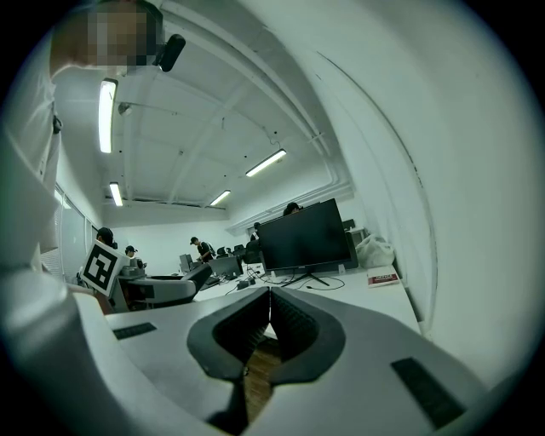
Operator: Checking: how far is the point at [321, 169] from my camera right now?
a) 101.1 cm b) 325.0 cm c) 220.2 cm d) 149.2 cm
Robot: b
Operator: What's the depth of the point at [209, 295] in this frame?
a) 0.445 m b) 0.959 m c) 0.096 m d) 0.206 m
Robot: b
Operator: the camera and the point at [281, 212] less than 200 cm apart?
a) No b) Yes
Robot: a
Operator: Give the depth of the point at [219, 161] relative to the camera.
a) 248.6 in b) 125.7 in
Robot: b
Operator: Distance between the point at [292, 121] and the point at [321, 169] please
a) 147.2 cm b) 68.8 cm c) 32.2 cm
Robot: a
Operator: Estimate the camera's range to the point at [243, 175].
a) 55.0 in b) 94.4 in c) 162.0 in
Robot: c
